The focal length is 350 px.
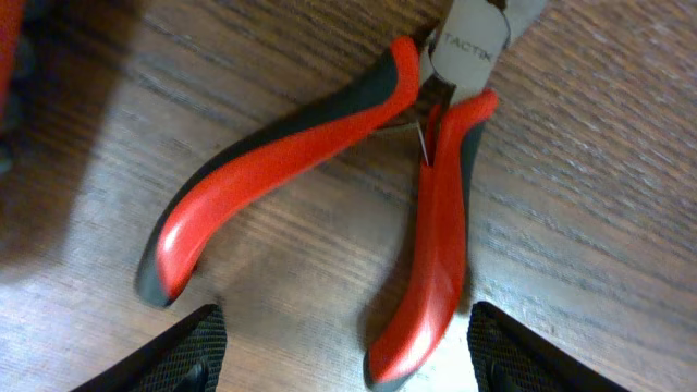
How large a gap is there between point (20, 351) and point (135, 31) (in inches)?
3.78

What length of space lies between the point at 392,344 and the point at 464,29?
7.5 centimetres

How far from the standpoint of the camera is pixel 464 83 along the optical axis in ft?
0.23

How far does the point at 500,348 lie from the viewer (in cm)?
7.7

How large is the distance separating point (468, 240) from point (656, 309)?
63 mm

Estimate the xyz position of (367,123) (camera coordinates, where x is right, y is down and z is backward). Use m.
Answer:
(0.003, -0.014, -0.069)

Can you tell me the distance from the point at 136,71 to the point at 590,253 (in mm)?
118

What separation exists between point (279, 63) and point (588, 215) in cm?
8.3

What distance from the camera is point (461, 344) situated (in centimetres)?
10.3

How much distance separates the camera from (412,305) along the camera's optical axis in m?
0.09

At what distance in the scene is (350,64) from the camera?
0.07 metres

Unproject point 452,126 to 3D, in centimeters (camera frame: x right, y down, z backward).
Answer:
(2.0, -1.4, -7.0)

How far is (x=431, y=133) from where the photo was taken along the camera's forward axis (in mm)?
74

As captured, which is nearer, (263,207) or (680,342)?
(263,207)

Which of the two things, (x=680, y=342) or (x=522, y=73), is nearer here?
(x=522, y=73)

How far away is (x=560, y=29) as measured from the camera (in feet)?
0.24

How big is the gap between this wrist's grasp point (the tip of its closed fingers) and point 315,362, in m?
0.02

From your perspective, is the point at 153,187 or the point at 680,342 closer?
the point at 153,187

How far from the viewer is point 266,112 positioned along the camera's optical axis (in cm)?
7.7

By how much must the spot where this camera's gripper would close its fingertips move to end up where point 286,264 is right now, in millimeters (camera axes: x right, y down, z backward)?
(-15, -16, 4)

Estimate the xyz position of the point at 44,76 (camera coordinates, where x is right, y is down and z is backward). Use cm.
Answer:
(-6.4, -2.5, -7.3)

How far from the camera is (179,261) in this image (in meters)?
0.08

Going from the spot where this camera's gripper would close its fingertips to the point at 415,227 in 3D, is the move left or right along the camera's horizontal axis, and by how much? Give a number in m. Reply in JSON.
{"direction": "right", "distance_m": 0.017}

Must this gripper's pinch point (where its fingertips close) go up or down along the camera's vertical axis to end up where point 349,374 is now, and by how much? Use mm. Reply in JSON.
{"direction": "down", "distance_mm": 19}

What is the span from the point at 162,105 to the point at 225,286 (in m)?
0.05
